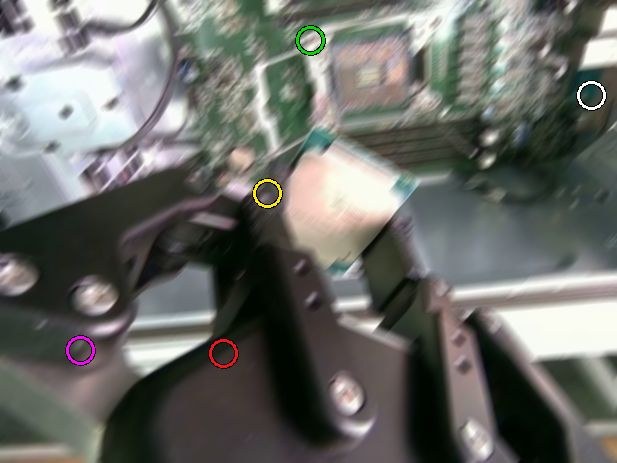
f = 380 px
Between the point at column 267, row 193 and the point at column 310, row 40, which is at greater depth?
the point at column 310, row 40
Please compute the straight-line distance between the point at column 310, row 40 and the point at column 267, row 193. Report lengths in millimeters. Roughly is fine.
about 189 mm
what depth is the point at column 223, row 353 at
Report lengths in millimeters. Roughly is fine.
about 67 mm
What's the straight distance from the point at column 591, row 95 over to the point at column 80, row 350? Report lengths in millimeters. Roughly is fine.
about 349 mm
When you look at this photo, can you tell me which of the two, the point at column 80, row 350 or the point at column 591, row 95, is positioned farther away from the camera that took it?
the point at column 591, row 95
